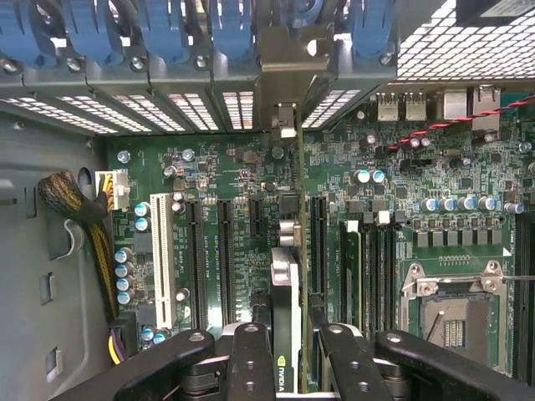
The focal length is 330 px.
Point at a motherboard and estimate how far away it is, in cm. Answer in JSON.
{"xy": [411, 238], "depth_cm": 22.5}
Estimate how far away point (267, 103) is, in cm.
13.0
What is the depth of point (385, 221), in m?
0.205
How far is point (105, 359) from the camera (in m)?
0.212
